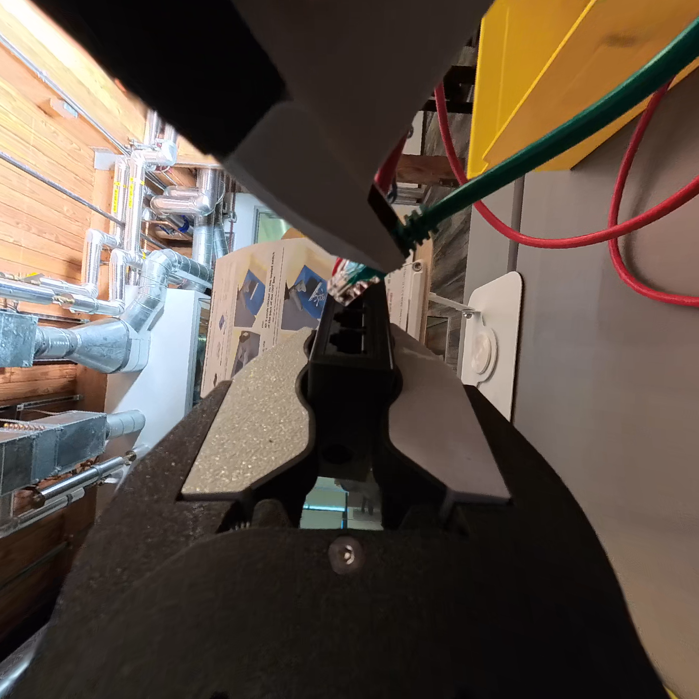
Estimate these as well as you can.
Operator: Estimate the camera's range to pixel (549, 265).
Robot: 0.330 metres
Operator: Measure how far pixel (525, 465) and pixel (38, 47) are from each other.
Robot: 3.157 metres
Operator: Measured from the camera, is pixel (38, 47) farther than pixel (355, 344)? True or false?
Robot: true
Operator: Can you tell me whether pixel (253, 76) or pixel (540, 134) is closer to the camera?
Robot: pixel (253, 76)
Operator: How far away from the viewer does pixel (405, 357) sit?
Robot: 0.106 metres
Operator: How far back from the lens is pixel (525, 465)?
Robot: 0.069 metres
